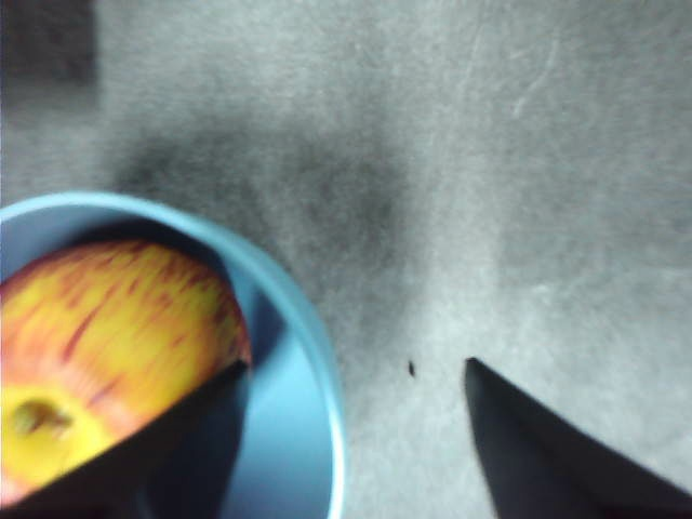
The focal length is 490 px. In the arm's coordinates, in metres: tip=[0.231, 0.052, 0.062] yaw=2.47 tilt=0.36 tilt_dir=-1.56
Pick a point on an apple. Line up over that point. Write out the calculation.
Apple: at (108, 314)
Where the gripper would land: (358, 375)
Error right in the image ≈ -0.051 m
Error up in the image ≈ 0.017 m
Image right, in the arm's axes = (cos(yaw), sin(yaw)) = (cos(2.47), sin(2.47)) = (-0.783, 0.622)
Image up, in the arm's axes = (-sin(yaw), cos(yaw)) = (-0.622, -0.783)
Move = error right × image right + error up × image up = -0.051 × (-0.783, 0.622) + 0.017 × (-0.622, -0.783) = (0.029, -0.045) m
New position = tip + move = (0.231, 0.052) + (0.029, -0.045) = (0.260, 0.007) m
Length of the move = √(0.029² + (-0.045)²) = 0.054 m
Lined up to begin with (within 0.02 m)? 0.054 ≥ 0.02, so no
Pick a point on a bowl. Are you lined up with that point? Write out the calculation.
Bowl: at (292, 399)
Where the gripper would land: (358, 375)
Error right in the image ≈ -0.026 m
Error up in the image ≈ -0.018 m
Image right, in the arm's axes = (cos(yaw), sin(yaw)) = (cos(2.47), sin(2.47)) = (-0.783, 0.622)
Image up, in the arm's axes = (-sin(yaw), cos(yaw)) = (-0.622, -0.783)
Move = error right × image right + error up × image up = -0.026 × (-0.783, 0.622) + (-0.018) × (-0.622, -0.783) = (0.032, -0.002) m
New position = tip + move = (0.231, 0.052) + (0.032, -0.002) = (0.263, 0.050) m
Length of the move = √(0.032² + (-0.002)²) = 0.032 m
Lined up (within 0.02 m)? 0.032 ≥ 0.02, so no
